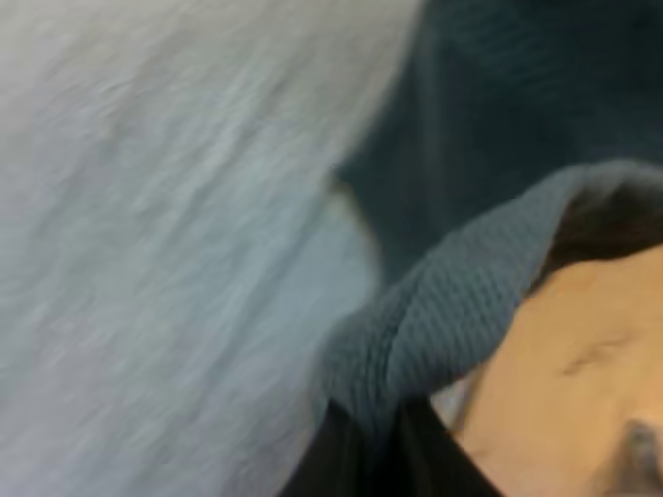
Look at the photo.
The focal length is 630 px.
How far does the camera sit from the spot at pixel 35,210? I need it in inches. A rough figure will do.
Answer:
The depth is 17 inches.
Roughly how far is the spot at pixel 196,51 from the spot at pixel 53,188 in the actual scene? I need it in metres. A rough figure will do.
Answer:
Close to 0.15 metres.
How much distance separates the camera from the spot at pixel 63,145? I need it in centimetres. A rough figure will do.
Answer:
Looks like 44 centimetres.
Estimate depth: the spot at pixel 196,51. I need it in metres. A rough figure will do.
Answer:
Approximately 0.49 metres.
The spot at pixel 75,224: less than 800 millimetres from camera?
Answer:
yes
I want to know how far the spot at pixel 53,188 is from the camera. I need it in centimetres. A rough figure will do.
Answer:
43 centimetres or so.
